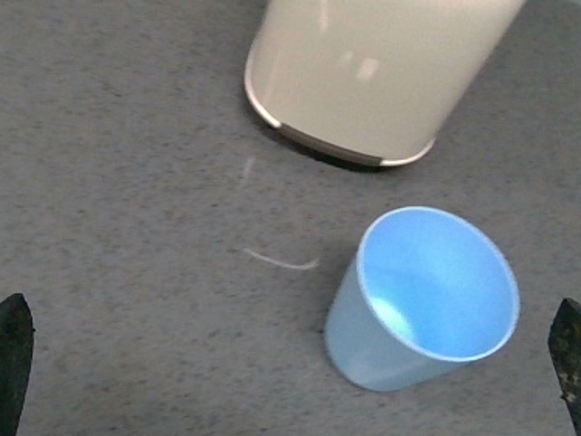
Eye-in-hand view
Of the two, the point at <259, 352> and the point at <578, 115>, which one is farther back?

The point at <578, 115>.

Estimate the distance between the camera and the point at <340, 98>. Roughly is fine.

37 centimetres.

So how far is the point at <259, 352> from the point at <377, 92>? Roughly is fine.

Best guess: 16 centimetres.

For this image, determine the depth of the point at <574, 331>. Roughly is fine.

The point at <574, 331> sits about 10 centimetres away.

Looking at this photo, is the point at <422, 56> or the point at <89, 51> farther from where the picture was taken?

The point at <89, 51> is deeper.

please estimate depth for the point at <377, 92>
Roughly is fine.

36 centimetres from the camera.

